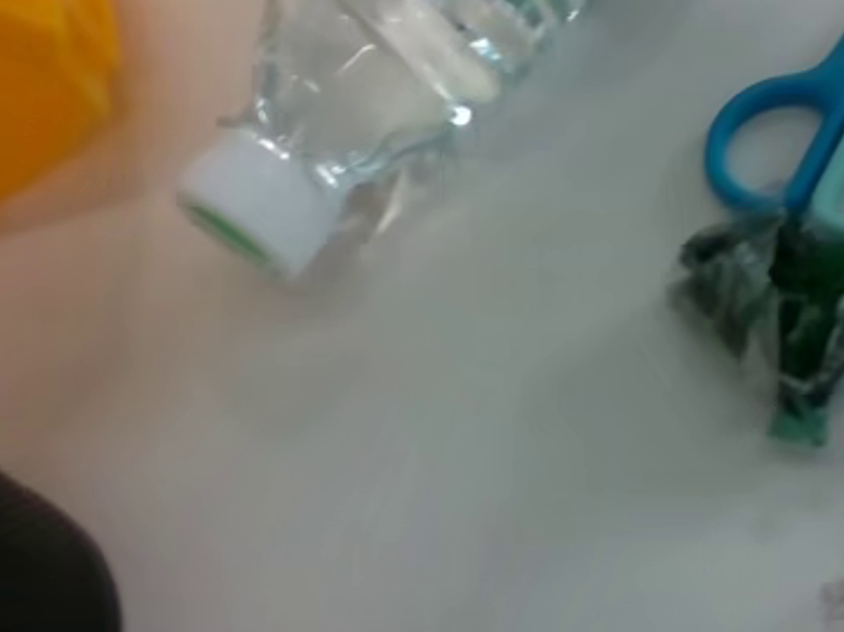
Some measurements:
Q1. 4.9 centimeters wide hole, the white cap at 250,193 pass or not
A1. yes

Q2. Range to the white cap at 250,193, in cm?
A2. 28 centimeters

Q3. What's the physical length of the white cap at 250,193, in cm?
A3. 3 centimeters

